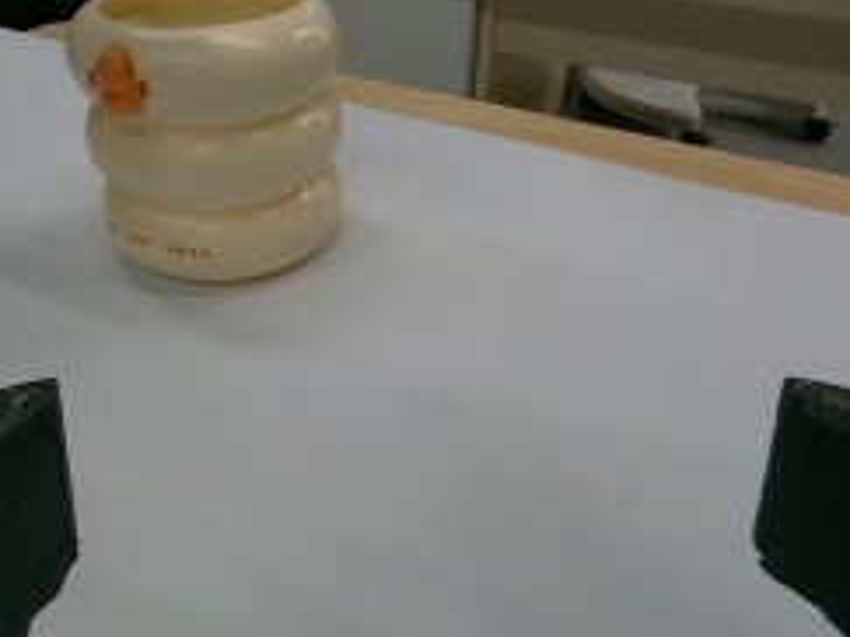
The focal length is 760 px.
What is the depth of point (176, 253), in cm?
29.6
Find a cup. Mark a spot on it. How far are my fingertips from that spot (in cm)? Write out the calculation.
Where the fingertips would meet: at (407, 418), depth ≈ 11.2 cm
Cup: at (204, 50), depth ≈ 25.2 cm
Ahead = object depth - fingertip depth = 25.2 - 11.2 = 14.0 cm
Right of the fingertips ≈ -5.6 cm
Down from the fingertips ≈ -11.2 cm
Straight-line distance = √(ahead² + right² + down²) = √(14.0² + (-5.6)² + (-11.2)²) = 18.8 cm
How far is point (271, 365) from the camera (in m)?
0.27
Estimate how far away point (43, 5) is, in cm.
119.8
